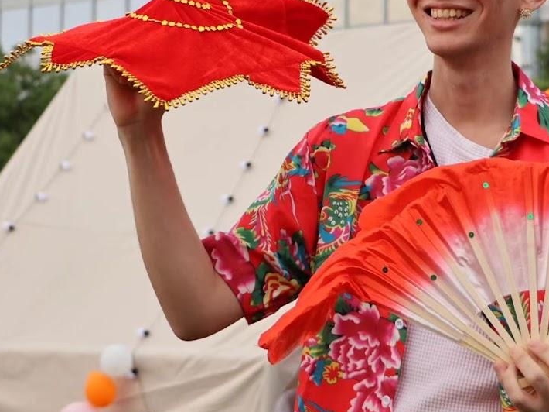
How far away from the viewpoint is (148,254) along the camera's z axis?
2.13 meters

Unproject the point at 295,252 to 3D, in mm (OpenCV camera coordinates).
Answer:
(32, 69, 2248)

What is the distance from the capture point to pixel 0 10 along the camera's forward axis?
46316 millimetres

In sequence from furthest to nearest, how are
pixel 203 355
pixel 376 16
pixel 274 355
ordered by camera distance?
pixel 376 16
pixel 203 355
pixel 274 355

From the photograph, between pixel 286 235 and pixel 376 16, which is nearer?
pixel 286 235

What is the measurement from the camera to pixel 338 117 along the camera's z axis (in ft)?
7.57

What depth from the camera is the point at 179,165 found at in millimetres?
9693

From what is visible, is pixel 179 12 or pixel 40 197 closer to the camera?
pixel 179 12

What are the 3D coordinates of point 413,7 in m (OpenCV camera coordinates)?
(0.21, -0.29, 2.21)

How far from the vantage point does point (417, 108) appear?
7.30 feet

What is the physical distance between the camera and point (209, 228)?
9042mm

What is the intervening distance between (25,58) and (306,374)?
3368 cm

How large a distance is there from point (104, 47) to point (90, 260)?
24.7 feet

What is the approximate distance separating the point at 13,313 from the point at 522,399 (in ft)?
26.4

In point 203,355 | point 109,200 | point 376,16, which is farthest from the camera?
point 376,16

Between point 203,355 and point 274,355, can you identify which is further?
point 203,355

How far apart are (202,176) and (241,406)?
1888mm

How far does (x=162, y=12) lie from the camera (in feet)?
7.12

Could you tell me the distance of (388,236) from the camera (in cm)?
191

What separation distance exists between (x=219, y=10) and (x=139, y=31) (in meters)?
0.15

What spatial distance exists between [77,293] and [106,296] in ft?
0.79

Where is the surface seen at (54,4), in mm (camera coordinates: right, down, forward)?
(-6555, -6013, 45121)

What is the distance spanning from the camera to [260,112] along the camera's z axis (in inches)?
381
